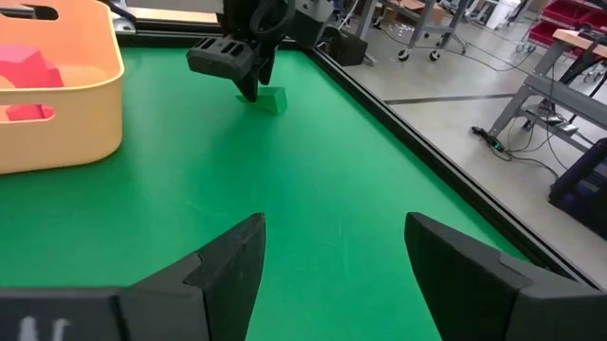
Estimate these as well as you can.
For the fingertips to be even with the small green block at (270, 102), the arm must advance 11 inches.
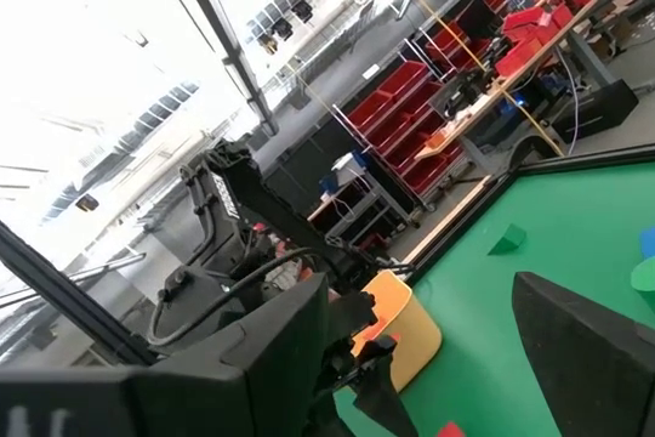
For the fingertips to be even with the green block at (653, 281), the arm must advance 6 inches.
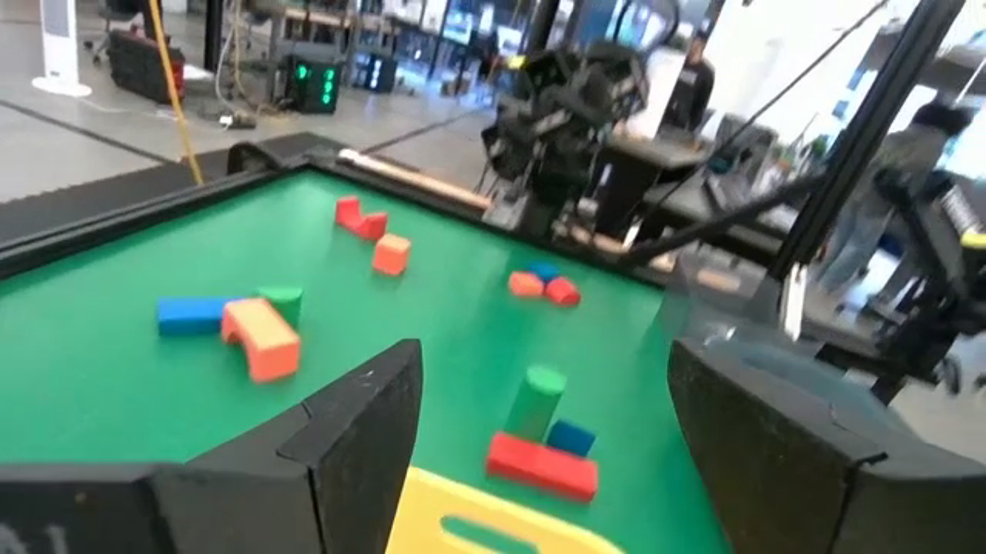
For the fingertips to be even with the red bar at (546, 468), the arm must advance 7 inches.
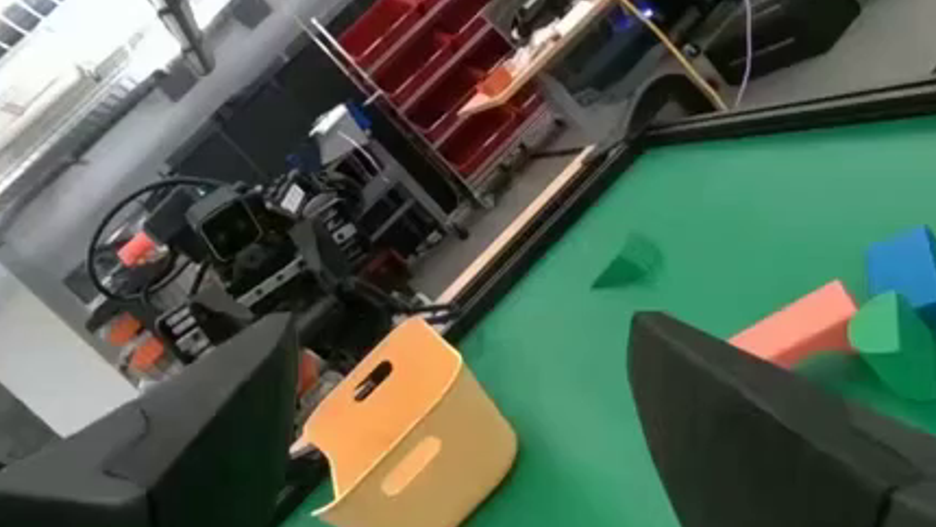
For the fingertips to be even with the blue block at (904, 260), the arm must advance 8 inches.
